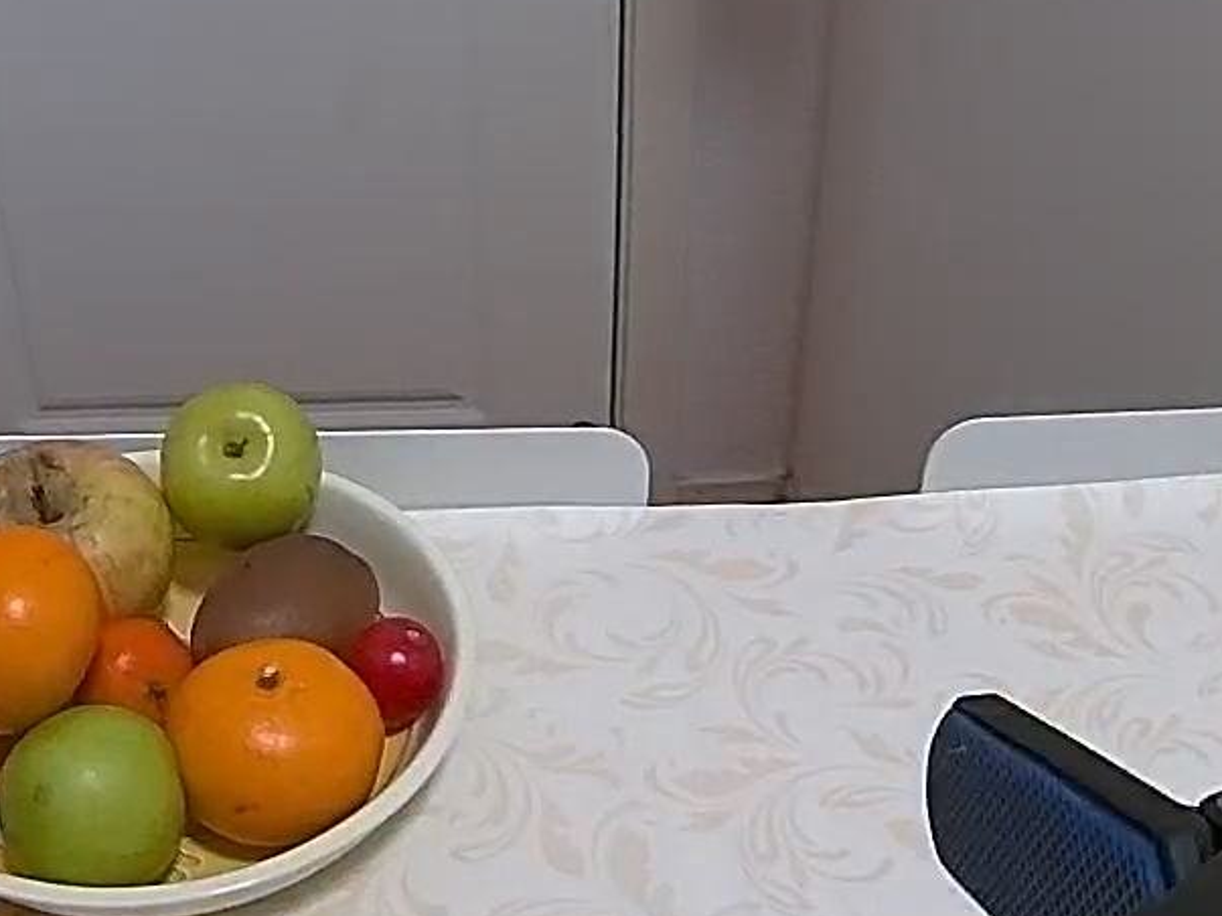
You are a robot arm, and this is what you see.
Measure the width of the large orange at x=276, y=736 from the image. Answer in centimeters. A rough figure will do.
6
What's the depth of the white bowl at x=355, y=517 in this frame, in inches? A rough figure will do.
20
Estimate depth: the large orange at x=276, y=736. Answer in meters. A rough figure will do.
0.39
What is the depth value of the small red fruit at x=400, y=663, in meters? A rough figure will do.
0.44
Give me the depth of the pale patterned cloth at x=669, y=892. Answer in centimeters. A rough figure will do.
40
